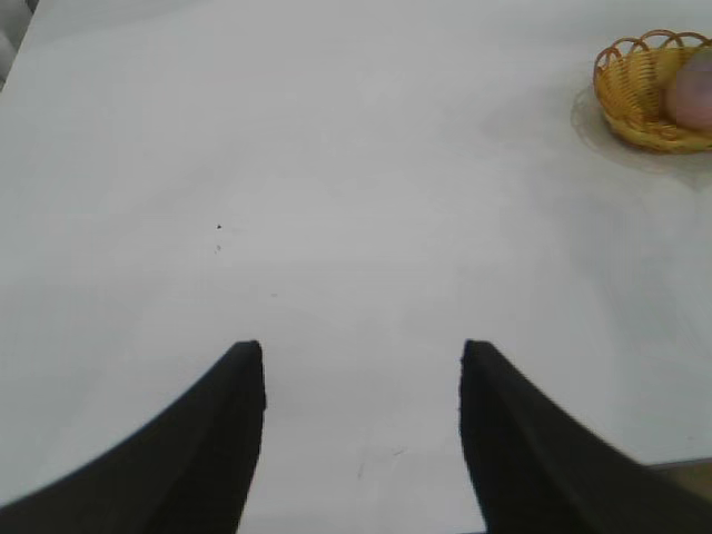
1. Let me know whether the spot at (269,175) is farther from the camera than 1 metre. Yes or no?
no
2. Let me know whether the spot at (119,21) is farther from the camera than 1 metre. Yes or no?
no
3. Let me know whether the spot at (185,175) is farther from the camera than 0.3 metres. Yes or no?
yes
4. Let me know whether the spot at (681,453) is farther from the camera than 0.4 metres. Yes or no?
no
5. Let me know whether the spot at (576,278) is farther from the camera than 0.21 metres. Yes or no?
yes
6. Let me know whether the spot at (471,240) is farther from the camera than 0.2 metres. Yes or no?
yes
